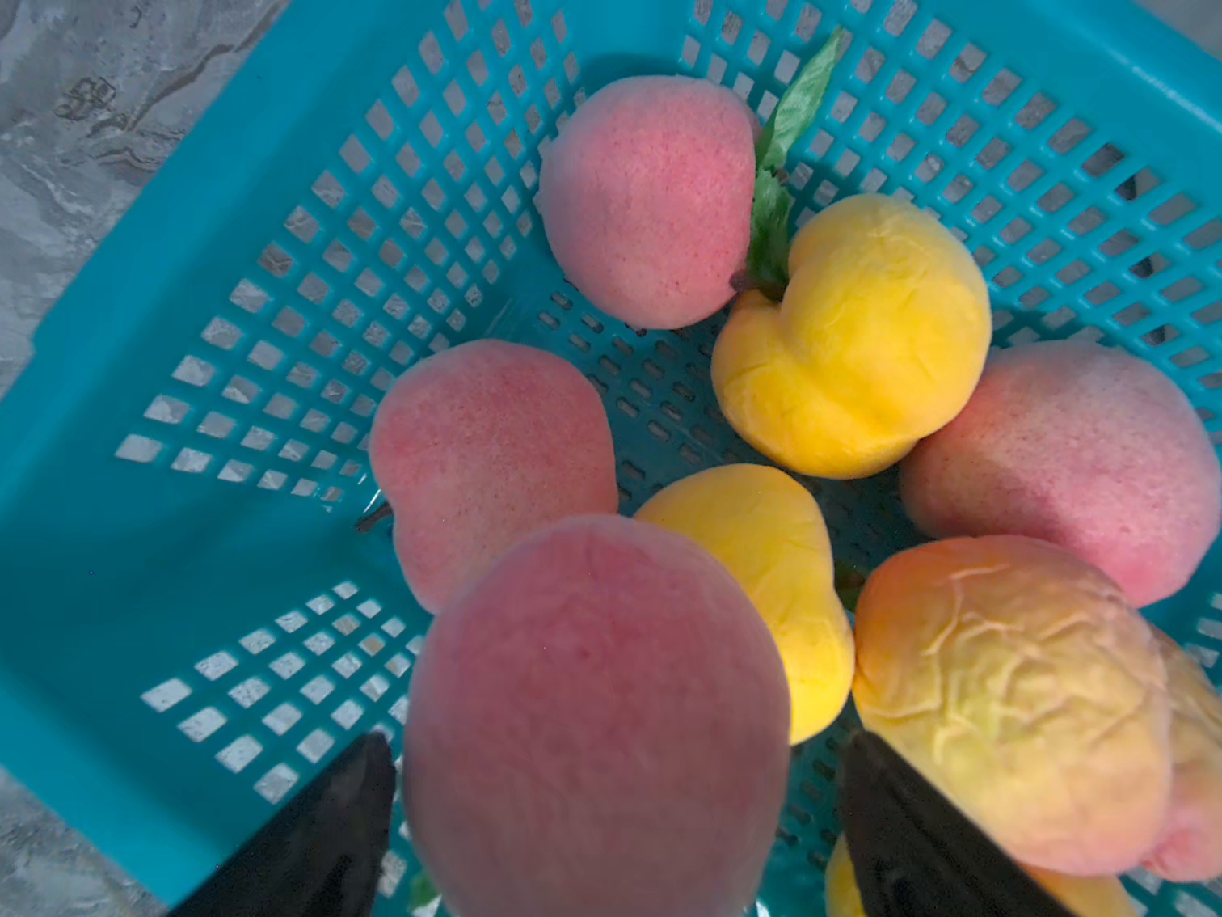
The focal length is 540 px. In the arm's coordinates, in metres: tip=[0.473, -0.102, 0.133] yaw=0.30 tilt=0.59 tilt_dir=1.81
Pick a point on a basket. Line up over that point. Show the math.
Basket: at (67, 586)
Where the gripper would land: (622, 766)
Gap right in the image ≈ -0.125 m
Gap up in the image ≈ 0.027 m
Image right, in the arm's axes = (cos(yaw), sin(yaw)) = (cos(0.30), sin(0.30)) = (0.955, 0.296)
Image up, in the arm's axes = (-sin(yaw), cos(yaw)) = (-0.296, 0.955)
Move = gap right × image right + gap up × image up = -0.125 × (0.955, 0.296) + 0.027 × (-0.296, 0.955) = (-0.127, -0.011) m
New position = tip + move = (0.473, -0.102) + (-0.127, -0.011) = (0.346, -0.113) m
Length of the move = √((-0.127)² + (-0.011)²) = 0.127 m
Lined up before moving (within 0.02 m)? 0.127 ≥ 0.02, so no
